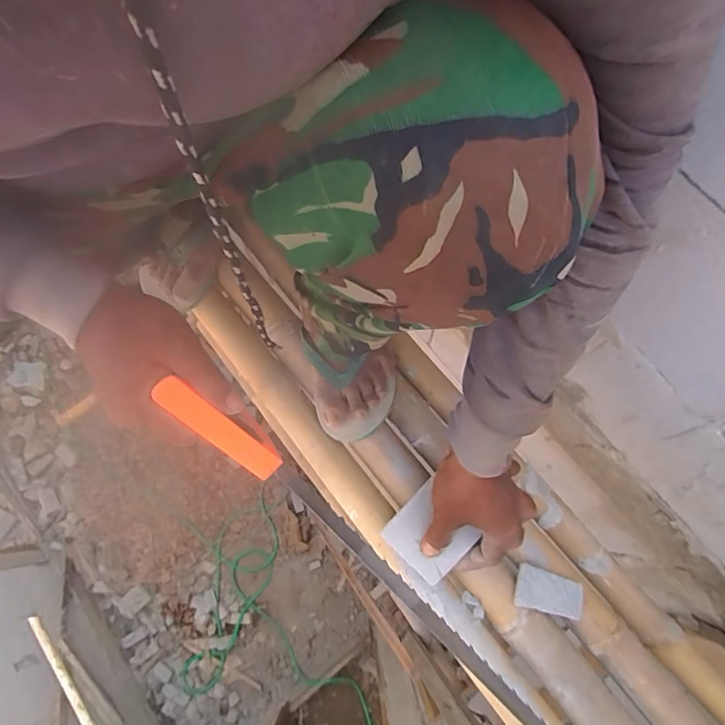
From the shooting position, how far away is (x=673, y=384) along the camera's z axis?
0.548 m

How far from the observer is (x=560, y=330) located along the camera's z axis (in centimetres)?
33.0

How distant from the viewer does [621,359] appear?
592 millimetres

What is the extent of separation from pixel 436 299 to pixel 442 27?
0.111 meters

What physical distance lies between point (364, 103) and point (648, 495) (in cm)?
78.1

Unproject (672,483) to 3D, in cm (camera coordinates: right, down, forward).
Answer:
(44.2, 17.2, 66.2)

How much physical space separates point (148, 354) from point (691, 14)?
13.70 inches

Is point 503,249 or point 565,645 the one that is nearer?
point 503,249

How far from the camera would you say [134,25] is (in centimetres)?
16.0

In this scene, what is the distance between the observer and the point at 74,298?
12.83 inches

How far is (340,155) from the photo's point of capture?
202 millimetres

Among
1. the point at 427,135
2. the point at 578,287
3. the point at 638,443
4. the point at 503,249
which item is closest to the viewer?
the point at 427,135

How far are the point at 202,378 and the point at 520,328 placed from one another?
0.238 m

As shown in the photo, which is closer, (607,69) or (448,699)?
(607,69)

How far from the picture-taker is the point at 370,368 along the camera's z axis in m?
0.616

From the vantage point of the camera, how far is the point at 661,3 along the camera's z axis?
0.622ft

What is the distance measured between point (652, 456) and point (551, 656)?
0.310m

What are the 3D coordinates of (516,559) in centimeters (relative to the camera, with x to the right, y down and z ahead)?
(19.2, 24.6, 57.8)

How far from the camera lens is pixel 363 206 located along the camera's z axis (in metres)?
0.202

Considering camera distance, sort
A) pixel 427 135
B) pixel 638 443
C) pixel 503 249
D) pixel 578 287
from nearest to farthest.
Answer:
1. pixel 427 135
2. pixel 503 249
3. pixel 578 287
4. pixel 638 443

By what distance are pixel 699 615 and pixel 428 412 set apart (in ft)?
2.245

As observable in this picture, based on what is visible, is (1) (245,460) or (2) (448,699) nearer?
(1) (245,460)

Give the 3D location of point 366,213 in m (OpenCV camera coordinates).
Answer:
(0.002, -0.064, 0.204)
